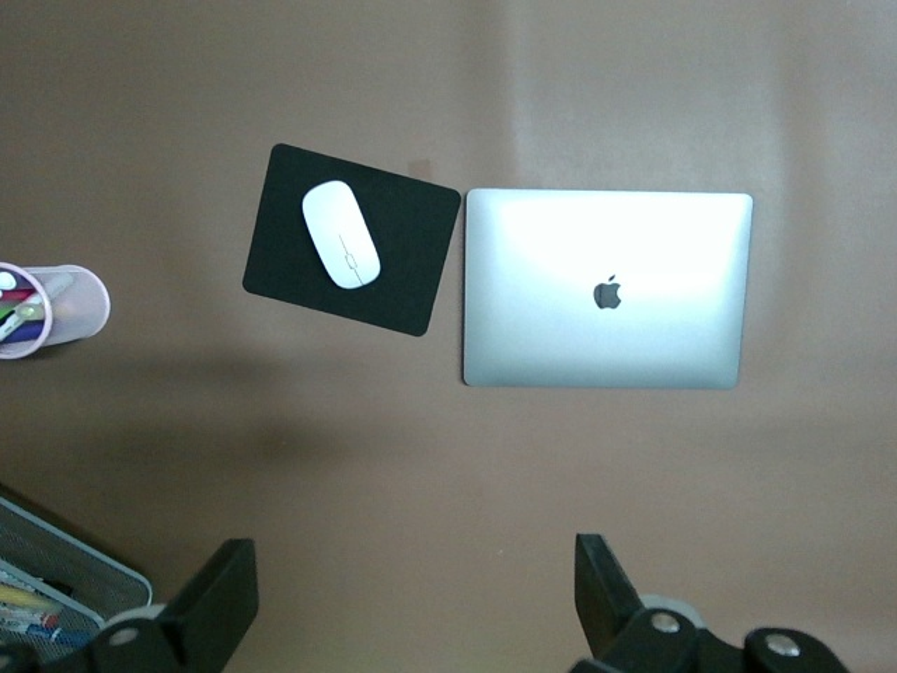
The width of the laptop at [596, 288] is 8.2 in.
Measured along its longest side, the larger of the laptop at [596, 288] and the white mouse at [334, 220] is the laptop.
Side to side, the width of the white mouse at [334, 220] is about 2.2 in.
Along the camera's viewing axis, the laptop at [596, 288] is 23.0 in out.
